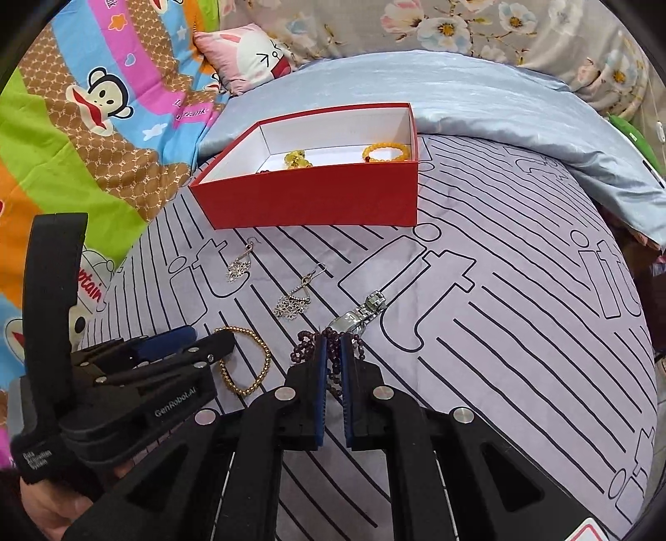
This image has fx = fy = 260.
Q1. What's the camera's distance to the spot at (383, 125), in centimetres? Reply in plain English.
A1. The spot at (383, 125) lies at roughly 30.7 cm from the camera.

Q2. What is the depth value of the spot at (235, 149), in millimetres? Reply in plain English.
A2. The distance from the camera to the spot at (235, 149) is 299 mm.

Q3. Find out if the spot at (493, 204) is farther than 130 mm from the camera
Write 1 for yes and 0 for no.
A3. 1

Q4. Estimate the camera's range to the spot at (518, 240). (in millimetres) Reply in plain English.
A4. The spot at (518, 240) sits 190 mm from the camera.

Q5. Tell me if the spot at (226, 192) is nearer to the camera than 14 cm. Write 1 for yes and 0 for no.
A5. 0

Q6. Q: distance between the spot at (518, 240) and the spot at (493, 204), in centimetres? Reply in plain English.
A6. The real-world distance between the spot at (518, 240) and the spot at (493, 204) is approximately 5.3 cm.

